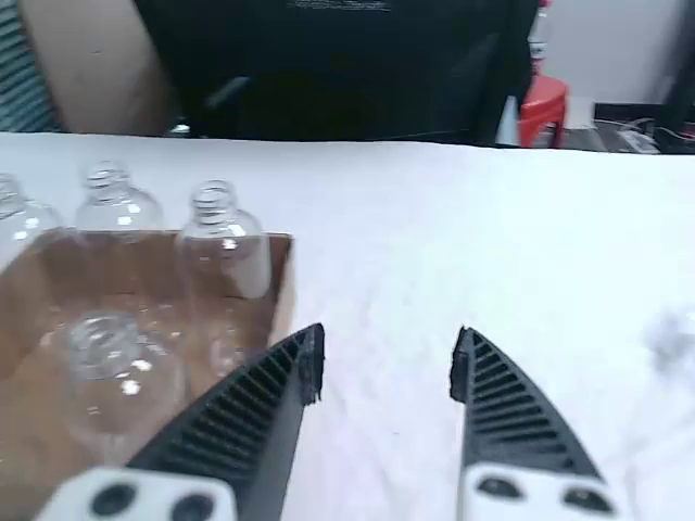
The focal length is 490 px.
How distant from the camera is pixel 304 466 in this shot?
25.5 cm

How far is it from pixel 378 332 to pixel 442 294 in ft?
0.192

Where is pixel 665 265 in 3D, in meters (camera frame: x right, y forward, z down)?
(0.231, 0.370, 0.003)

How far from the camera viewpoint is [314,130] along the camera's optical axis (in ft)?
2.392

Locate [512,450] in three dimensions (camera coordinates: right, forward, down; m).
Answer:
(0.027, 0.087, 0.033)

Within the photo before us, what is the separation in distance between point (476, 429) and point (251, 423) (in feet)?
0.142

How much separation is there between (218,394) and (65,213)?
419 millimetres

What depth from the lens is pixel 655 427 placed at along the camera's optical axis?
0.268m

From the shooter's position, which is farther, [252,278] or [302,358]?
[252,278]

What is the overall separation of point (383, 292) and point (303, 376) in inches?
9.10

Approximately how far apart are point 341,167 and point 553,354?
27.4 cm

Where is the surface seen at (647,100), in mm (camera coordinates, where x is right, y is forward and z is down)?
(1262, 2137, -699)

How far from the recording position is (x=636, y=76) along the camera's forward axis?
2087mm

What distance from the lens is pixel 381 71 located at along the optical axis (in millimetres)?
640

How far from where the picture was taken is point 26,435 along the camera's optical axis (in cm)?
27.1

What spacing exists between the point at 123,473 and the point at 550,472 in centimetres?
6.8

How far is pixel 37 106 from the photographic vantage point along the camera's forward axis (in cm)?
129.7

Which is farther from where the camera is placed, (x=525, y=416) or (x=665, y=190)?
(x=665, y=190)

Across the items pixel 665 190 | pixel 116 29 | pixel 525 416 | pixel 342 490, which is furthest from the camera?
pixel 116 29

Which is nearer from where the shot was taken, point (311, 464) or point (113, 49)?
point (311, 464)

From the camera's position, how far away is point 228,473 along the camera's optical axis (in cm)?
8.4

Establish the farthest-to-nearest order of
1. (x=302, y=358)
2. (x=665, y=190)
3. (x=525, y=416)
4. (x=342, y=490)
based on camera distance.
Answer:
(x=665, y=190)
(x=342, y=490)
(x=302, y=358)
(x=525, y=416)

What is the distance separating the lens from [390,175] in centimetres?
47.7
